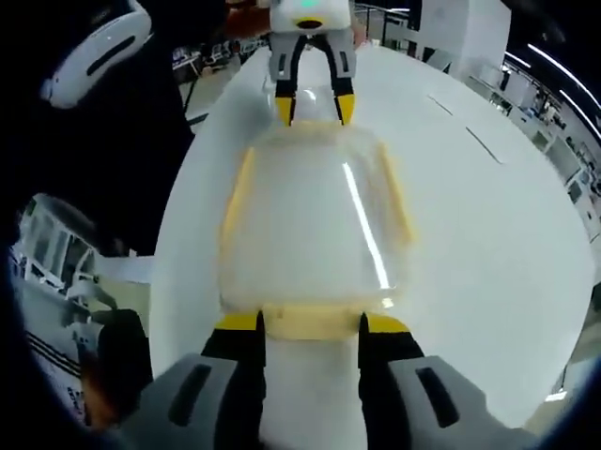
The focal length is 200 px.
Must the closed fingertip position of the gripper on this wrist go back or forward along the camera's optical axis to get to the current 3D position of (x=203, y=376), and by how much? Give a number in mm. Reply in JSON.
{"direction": "back", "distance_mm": 80}

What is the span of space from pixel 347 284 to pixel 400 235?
0.222 ft

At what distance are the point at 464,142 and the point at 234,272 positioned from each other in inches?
17.07

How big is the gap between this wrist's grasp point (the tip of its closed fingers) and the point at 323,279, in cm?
2.7

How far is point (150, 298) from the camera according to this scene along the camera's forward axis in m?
0.146

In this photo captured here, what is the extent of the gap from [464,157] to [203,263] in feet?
1.308

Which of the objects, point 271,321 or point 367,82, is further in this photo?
point 367,82

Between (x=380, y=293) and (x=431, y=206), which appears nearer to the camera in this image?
(x=380, y=293)

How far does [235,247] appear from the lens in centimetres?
16.7

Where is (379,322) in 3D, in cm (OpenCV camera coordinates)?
(3.4, 4.8, 8.8)

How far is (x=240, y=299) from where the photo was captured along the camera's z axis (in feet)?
0.474

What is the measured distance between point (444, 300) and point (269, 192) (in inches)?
7.82

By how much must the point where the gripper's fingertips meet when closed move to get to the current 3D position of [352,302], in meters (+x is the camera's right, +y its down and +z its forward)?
(0.019, 0.000, 0.011)

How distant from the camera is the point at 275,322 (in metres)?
0.118

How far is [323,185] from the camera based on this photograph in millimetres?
197

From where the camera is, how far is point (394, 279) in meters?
0.148

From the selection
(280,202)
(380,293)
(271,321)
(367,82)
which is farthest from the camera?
(367,82)

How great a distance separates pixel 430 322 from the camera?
0.132m

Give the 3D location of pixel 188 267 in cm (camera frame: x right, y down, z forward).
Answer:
(-12.1, 3.9, 16.5)

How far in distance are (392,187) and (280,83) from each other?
0.567ft

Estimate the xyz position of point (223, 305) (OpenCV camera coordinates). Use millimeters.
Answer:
(-76, 66, 148)

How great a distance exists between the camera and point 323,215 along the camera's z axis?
17.9 cm

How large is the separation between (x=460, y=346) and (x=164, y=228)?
0.335 meters

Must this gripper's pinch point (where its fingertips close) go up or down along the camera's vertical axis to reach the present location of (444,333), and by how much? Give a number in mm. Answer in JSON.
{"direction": "down", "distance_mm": 35}

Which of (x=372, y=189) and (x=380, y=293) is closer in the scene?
(x=380, y=293)

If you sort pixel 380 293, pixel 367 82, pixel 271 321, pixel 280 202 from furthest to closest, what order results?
pixel 367 82 > pixel 280 202 > pixel 380 293 > pixel 271 321

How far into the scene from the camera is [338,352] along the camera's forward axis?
12.7cm
